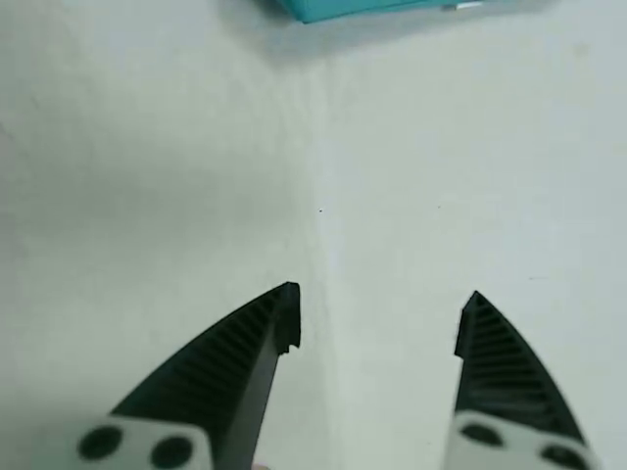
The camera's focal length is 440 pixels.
| the surface at x=541, y=129 z-depth | 0.20 meters |
| the surface at x=69, y=374 → the surface at x=348, y=389 length | 0.13 meters |
| camera range to the surface at x=436, y=25 | 0.20 meters |
| viewer distance to the surface at x=348, y=389 | 0.22 meters |
